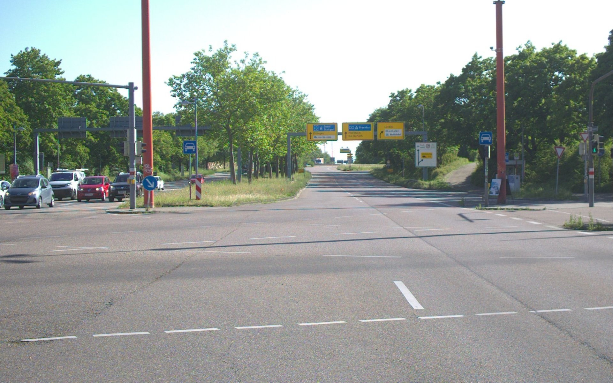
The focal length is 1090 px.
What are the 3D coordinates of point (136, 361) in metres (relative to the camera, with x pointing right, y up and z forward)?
(-1.40, -1.44, 9.14)

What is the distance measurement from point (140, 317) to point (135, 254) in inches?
339

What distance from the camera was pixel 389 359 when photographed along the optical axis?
9.30 meters

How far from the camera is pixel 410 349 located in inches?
385

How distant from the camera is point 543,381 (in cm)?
835

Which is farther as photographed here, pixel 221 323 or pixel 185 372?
pixel 221 323

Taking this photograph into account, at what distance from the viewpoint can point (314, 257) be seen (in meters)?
19.9

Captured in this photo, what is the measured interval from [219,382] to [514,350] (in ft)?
9.63

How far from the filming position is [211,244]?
2311 centimetres

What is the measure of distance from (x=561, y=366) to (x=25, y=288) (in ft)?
26.9

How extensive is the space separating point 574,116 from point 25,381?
68.5 metres

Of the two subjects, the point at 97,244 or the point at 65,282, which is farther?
the point at 97,244

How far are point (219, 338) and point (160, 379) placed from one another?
83.7 inches

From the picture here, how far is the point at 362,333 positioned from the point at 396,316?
1.24 m

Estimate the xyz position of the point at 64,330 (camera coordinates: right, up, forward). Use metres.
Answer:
(-2.41, -1.43, 10.96)

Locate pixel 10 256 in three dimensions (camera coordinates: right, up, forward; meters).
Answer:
(-5.34, -1.25, 19.86)

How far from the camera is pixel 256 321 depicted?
11.6 metres

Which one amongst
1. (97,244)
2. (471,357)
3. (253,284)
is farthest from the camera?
(97,244)

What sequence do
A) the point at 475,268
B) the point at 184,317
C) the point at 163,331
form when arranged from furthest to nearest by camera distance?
1. the point at 475,268
2. the point at 184,317
3. the point at 163,331

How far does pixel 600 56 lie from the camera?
239 ft

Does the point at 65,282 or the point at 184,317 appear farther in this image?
the point at 65,282

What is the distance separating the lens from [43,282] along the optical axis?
51.7ft

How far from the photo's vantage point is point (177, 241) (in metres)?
24.4
